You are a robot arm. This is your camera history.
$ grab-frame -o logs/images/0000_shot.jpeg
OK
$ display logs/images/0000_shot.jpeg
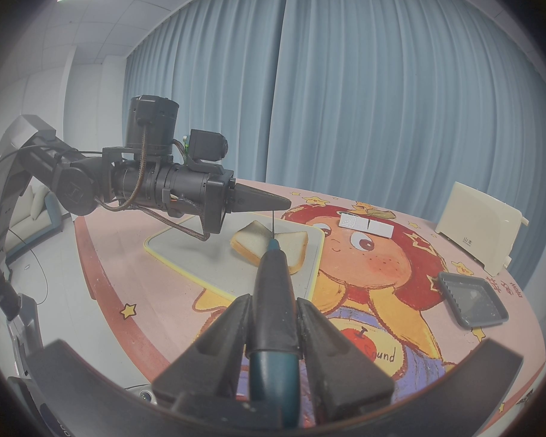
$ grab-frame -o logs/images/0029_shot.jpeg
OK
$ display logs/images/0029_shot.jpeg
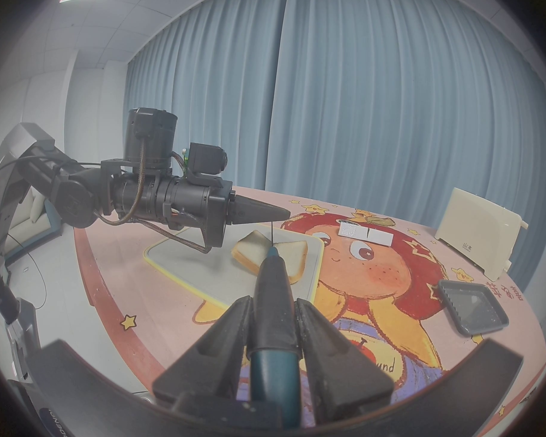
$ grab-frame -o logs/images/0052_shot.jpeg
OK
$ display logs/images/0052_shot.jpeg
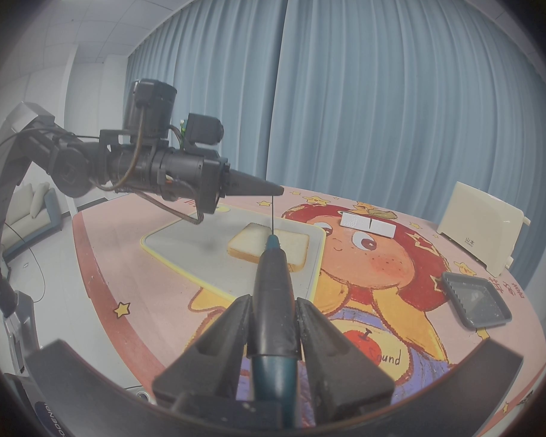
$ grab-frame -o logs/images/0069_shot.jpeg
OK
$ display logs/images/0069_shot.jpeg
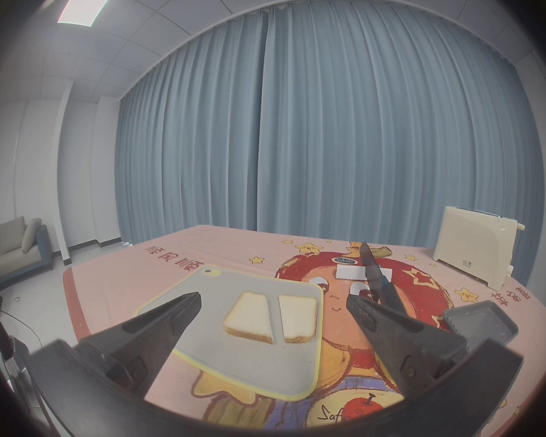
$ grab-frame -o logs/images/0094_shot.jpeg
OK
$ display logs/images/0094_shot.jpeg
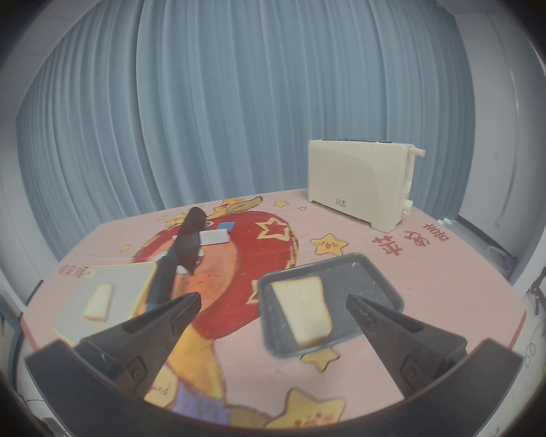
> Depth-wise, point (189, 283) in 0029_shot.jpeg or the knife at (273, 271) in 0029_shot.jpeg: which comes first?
the knife at (273, 271) in 0029_shot.jpeg
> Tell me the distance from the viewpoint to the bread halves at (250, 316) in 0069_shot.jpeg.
18.0 centimetres
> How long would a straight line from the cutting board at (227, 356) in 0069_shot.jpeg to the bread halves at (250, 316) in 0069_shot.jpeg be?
6.0 centimetres
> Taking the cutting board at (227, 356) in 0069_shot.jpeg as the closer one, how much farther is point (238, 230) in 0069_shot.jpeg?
49.5 centimetres
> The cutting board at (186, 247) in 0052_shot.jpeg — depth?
19.6 centimetres
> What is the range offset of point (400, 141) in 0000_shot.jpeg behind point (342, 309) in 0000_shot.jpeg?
55.0 centimetres
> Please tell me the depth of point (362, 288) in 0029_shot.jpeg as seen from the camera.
17.6 centimetres
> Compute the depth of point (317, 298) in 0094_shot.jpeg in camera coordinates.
15.8 centimetres
